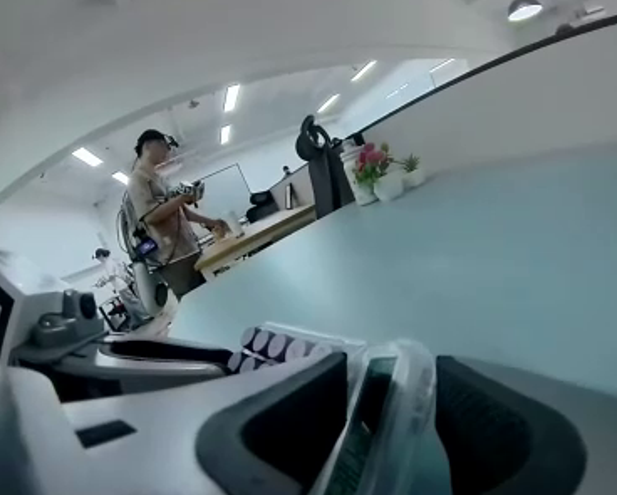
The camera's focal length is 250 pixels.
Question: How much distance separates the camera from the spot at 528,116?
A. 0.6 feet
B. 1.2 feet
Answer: B

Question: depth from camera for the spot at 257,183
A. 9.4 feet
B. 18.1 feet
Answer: B

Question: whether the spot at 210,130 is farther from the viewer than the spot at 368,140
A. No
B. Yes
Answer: B

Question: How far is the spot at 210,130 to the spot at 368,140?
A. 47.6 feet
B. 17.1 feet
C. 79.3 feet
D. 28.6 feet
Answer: B

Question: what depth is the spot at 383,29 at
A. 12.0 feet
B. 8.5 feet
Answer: B

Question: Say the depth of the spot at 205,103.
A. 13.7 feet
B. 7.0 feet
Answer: A

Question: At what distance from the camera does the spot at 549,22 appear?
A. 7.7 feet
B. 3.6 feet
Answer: A

